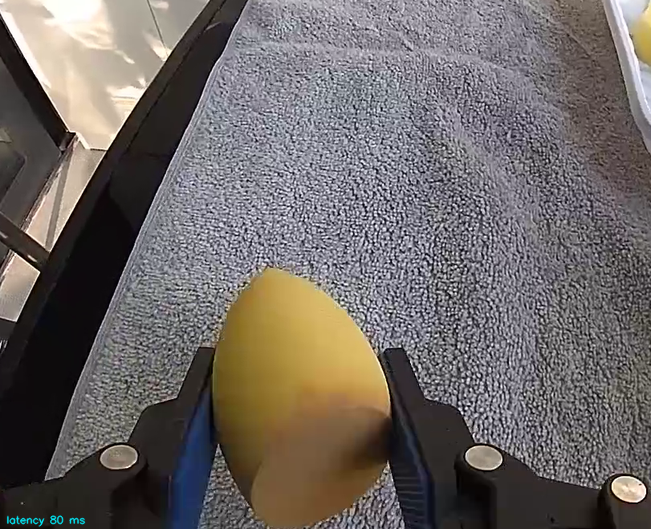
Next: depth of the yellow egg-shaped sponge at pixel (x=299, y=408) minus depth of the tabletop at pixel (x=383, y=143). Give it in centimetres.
-11.7 centimeters
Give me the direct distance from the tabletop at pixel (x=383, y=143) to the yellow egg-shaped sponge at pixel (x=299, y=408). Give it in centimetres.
14.3 centimeters
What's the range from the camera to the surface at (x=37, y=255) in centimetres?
46.3 centimeters
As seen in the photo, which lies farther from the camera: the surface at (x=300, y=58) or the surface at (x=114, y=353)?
the surface at (x=300, y=58)
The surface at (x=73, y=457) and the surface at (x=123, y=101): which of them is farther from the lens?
the surface at (x=123, y=101)
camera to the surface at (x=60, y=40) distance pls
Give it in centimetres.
83.1 centimeters
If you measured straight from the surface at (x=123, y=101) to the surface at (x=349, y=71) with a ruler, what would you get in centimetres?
91.6 centimeters
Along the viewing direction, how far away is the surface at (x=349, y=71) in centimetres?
22.4 centimeters
